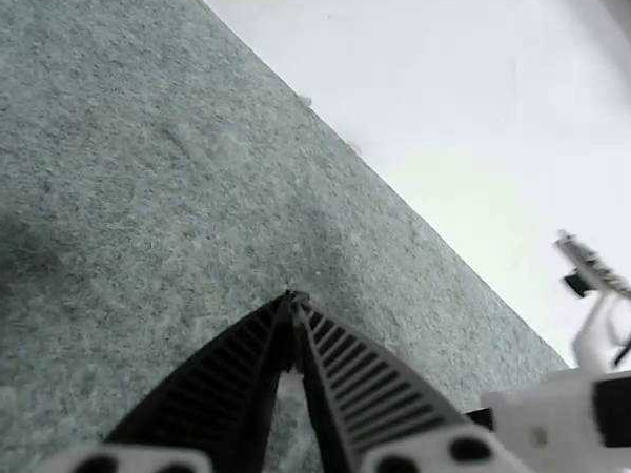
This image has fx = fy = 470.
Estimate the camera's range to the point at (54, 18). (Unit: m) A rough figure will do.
0.27 m.
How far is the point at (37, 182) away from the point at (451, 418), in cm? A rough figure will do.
20 cm.
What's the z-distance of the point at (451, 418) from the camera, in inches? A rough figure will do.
3 in.
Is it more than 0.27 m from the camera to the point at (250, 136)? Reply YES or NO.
YES.
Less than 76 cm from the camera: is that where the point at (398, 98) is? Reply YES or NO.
YES.
